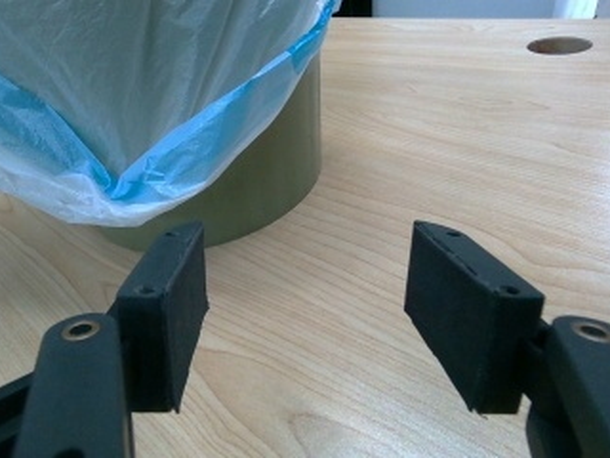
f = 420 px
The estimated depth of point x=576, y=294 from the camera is 0.177 m.
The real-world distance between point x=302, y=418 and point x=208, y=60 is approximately 0.132 m.
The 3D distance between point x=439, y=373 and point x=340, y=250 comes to 0.078 m.
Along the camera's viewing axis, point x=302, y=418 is 0.147 m out.
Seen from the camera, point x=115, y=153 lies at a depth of 0.152 m.
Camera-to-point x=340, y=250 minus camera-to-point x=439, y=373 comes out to 0.058 m.
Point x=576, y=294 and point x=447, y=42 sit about 0.346 m from each other.
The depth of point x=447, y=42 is 0.442 m.
